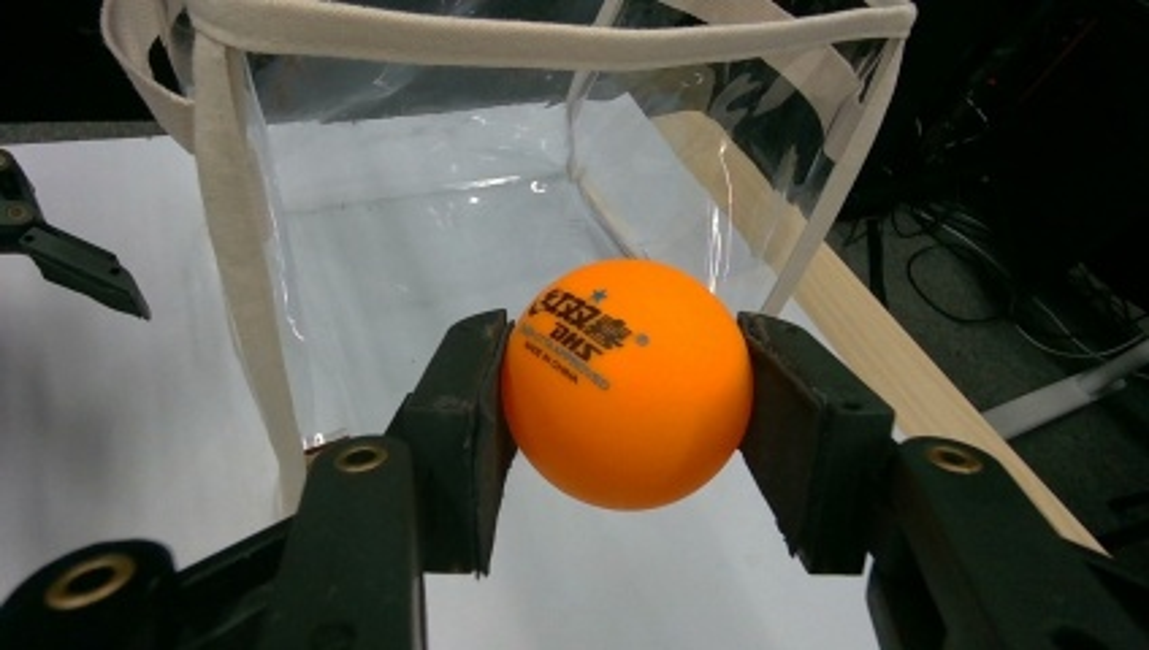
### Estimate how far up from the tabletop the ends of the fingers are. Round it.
The drop is 19 centimetres.

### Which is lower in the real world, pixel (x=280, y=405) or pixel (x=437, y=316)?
Pixel (x=437, y=316) is lower.

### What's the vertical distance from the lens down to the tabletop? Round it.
It's 28 centimetres up.

